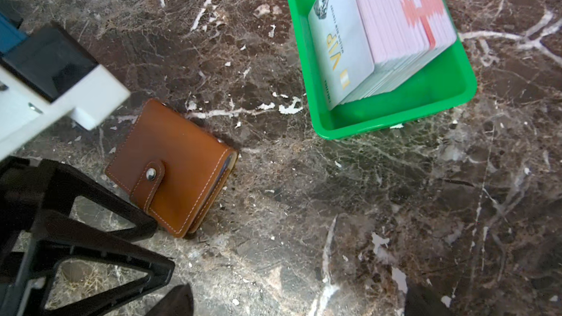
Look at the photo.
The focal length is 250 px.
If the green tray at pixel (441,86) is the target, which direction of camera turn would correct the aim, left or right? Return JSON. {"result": "right"}
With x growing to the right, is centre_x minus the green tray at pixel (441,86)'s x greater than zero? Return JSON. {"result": "no"}
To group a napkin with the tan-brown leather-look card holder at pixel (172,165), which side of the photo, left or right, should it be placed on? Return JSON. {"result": "left"}
